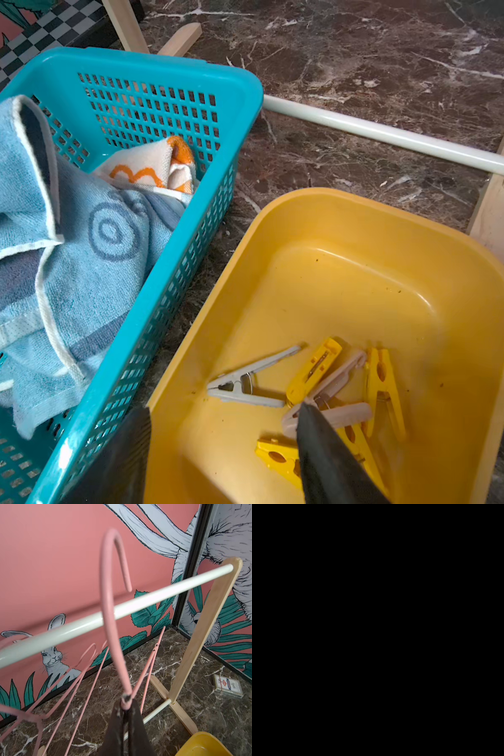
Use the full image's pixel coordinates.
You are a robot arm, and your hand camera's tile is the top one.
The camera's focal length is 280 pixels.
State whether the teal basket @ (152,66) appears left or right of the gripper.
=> Left.
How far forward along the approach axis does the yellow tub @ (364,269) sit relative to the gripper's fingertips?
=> Roughly 14.3 cm.
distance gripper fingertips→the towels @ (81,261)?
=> Roughly 15.4 cm.
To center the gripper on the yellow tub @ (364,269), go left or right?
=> Right.
